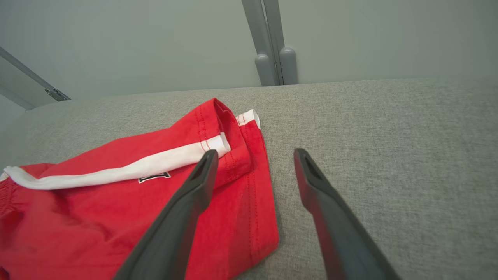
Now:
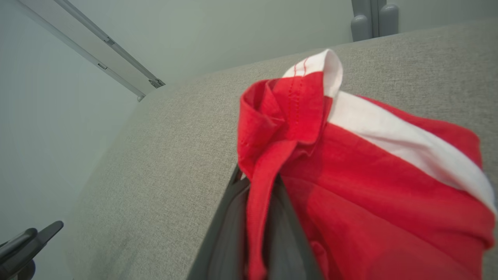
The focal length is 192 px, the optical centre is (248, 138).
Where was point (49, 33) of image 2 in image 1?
out of view
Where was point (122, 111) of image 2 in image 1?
[2, 127]
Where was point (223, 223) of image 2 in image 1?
on the gripper
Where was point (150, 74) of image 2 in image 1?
[46, 83]
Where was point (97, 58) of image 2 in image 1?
out of view
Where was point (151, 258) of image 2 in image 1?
out of view
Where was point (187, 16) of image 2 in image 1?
[84, 27]
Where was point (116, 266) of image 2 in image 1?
out of view
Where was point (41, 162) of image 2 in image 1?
out of view
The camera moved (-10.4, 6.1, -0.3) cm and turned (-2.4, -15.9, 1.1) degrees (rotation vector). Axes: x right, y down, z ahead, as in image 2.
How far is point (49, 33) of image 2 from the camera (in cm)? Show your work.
Same point in image 1: out of view, so can't triangulate
Estimated depth ~ 60.6 cm
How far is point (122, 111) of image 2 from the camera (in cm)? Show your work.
Same point in image 1: (2, 127)
Lens distortion: too large to triangulate
Estimated depth ~ 78.6 cm
